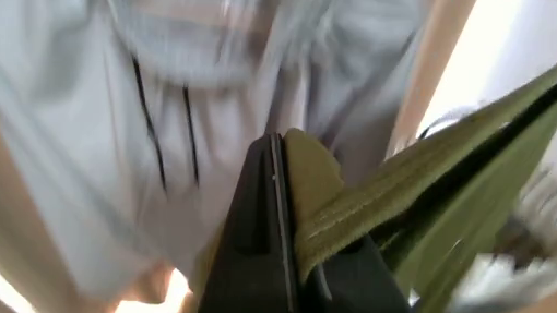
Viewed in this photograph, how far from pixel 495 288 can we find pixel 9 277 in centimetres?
87.8

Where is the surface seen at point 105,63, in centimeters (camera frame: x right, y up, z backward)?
(-17.6, 9.5, -35.2)

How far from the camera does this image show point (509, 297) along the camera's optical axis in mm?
692

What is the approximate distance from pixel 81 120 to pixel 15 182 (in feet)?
0.78

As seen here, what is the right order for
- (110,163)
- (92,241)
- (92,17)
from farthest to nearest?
(92,241) → (110,163) → (92,17)

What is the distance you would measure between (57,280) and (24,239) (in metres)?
0.15

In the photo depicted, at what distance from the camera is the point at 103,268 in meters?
0.69

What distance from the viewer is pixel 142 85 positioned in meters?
0.37

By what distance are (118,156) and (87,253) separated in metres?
0.33

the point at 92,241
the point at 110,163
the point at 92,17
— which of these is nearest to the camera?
the point at 92,17

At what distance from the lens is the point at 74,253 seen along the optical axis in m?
0.65

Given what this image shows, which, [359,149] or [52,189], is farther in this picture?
[52,189]

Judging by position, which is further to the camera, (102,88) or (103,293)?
(103,293)

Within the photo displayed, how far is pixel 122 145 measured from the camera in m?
0.42

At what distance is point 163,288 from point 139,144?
0.66 meters

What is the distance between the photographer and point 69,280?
0.71m

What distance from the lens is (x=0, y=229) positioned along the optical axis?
54.1 centimetres

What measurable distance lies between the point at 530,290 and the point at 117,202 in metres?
0.74

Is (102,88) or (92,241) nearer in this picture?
(102,88)

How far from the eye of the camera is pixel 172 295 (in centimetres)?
98.4

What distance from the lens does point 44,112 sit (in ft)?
1.26

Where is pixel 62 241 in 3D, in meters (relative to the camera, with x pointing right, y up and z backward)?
(-0.396, -0.156, -0.626)

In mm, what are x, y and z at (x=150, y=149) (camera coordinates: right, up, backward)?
(-158, 9, -428)
